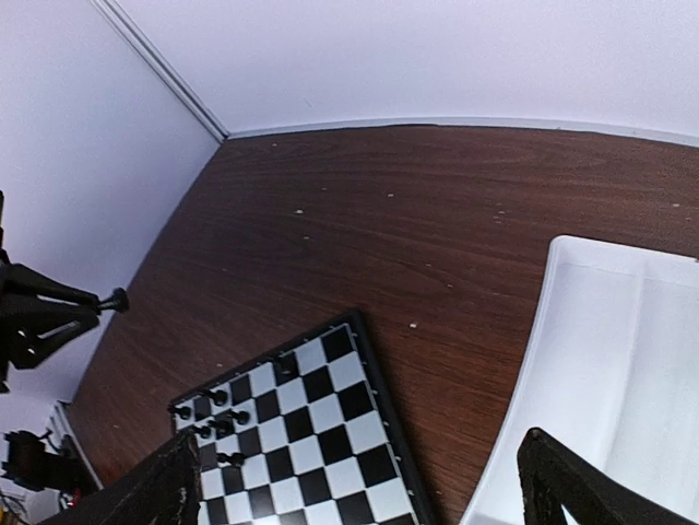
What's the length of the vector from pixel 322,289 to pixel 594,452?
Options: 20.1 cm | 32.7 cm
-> 32.7 cm
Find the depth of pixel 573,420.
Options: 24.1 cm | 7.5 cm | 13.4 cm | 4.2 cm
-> 24.1 cm
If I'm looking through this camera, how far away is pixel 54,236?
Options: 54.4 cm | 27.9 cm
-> 54.4 cm
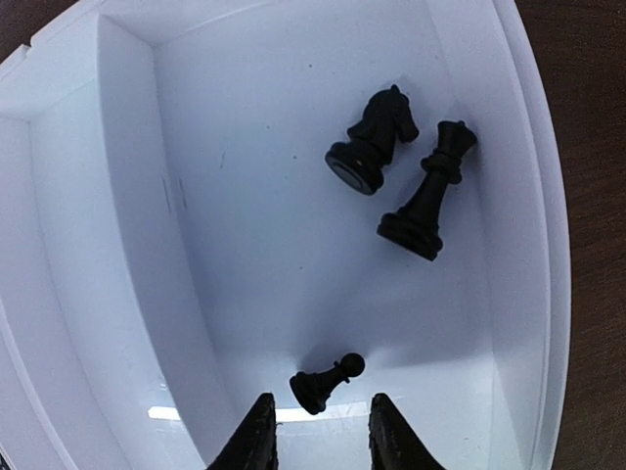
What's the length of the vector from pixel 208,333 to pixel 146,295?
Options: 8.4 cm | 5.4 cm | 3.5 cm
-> 3.5 cm
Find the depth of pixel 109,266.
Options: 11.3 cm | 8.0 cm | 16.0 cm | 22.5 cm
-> 11.3 cm
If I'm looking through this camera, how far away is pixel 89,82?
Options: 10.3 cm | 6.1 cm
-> 10.3 cm
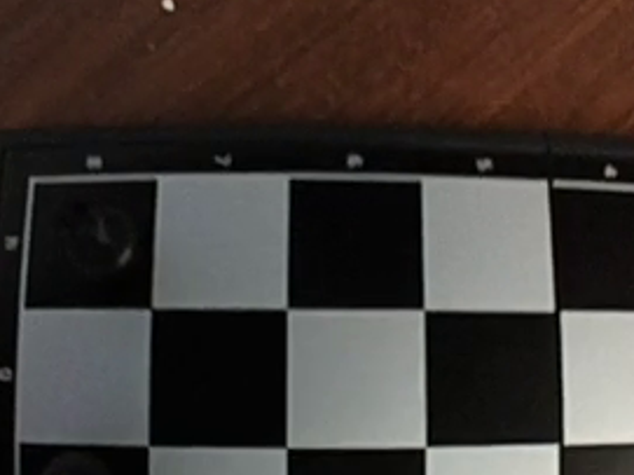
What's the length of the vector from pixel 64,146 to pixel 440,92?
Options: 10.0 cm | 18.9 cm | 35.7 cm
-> 10.0 cm
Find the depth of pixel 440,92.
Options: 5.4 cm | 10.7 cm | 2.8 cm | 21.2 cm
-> 21.2 cm
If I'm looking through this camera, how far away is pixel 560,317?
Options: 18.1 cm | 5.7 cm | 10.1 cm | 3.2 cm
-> 18.1 cm
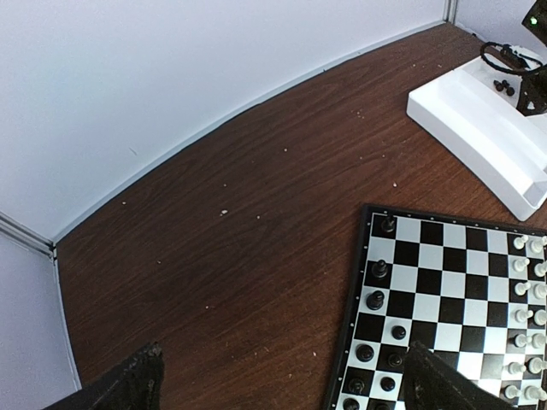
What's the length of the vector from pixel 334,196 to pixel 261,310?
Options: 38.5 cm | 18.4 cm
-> 18.4 cm
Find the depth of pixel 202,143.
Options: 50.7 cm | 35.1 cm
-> 50.7 cm
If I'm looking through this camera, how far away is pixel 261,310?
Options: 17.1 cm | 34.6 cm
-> 34.6 cm
